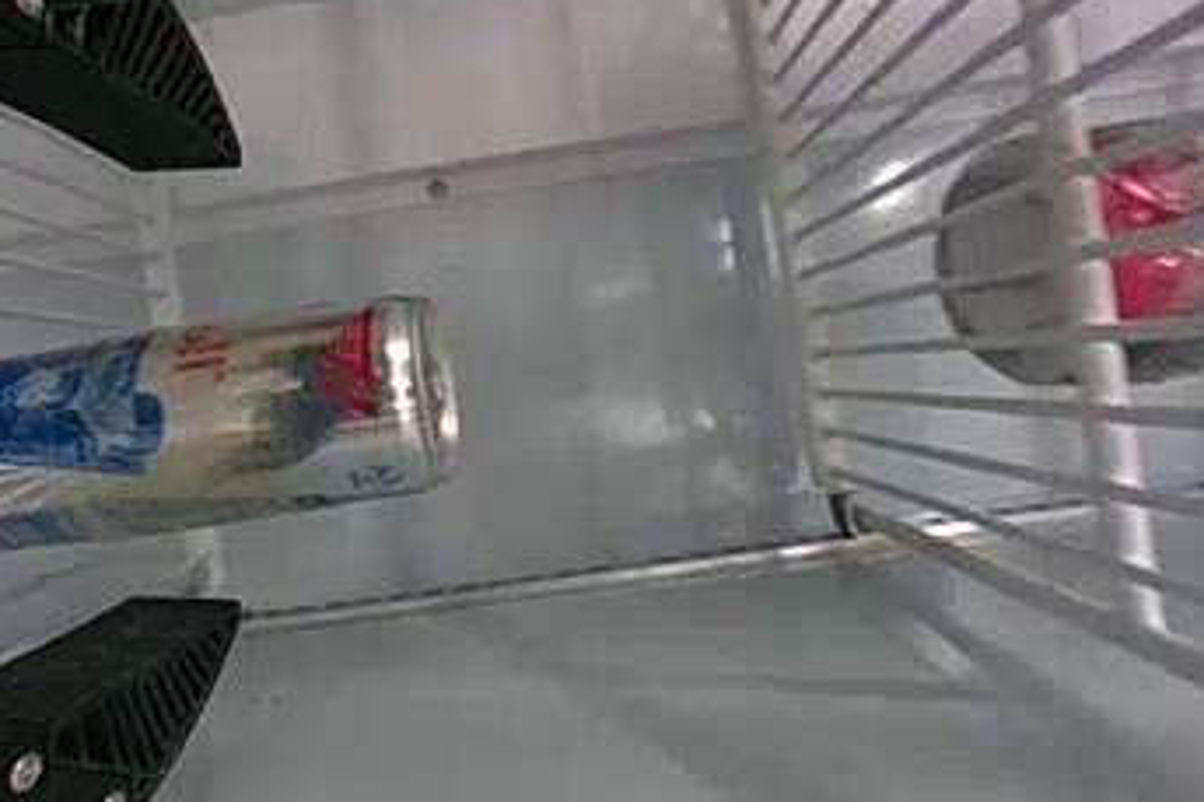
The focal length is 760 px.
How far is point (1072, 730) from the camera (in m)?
0.159
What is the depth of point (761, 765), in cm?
16.3
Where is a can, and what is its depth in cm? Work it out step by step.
Position in the image: (190, 425)
Edges: (160, 330), (192, 527)
Size in pixels = sqrt((192 - 160)^2 + (527 - 330)^2) = 200 px
True size: about 5.1 cm
Depth = focal length * true size / size in pixels = 760 * 5.1 / 200 = 19.4 cm
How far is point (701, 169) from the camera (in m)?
0.347
